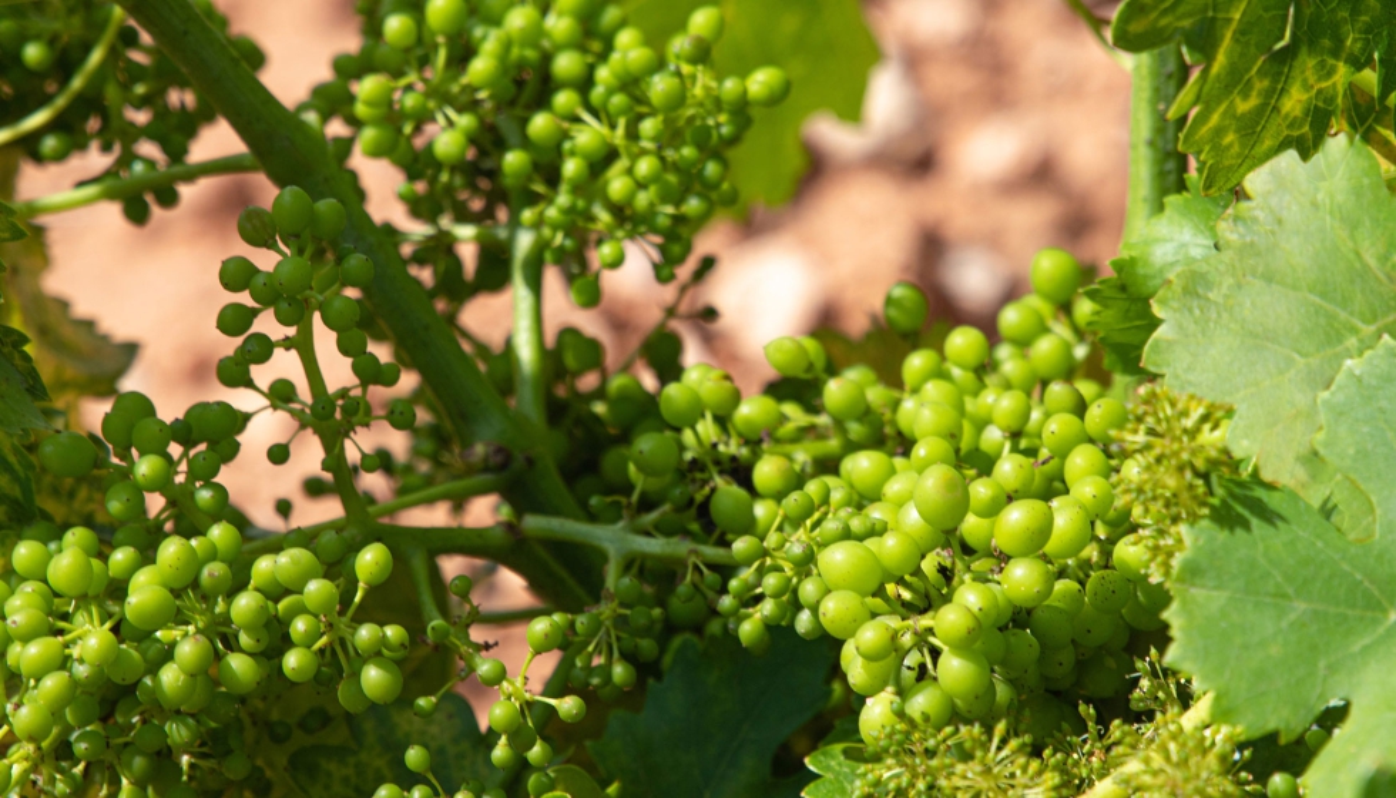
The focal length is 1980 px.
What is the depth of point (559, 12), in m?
0.416
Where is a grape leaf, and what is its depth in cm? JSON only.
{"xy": [1150, 275], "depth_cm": 37.0}
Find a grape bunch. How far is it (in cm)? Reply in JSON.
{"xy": [913, 515], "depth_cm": 35.1}
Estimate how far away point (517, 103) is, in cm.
42.0
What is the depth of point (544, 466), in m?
0.410
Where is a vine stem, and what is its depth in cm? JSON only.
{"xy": [557, 530], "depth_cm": 39.2}
